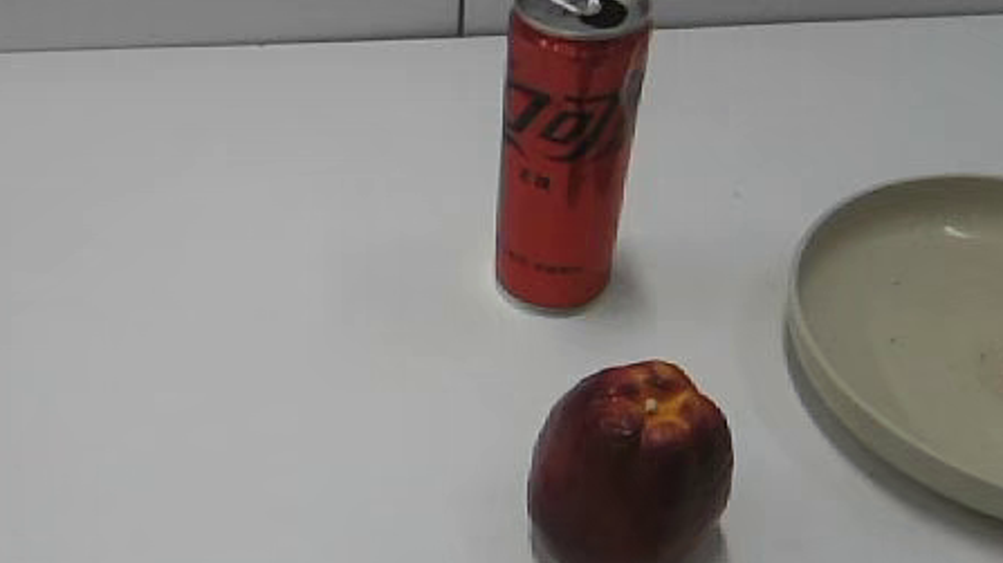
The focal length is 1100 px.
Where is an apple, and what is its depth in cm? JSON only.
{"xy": [633, 474], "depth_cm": 33.4}
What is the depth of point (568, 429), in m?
0.35
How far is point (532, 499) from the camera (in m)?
0.37
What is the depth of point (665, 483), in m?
0.34
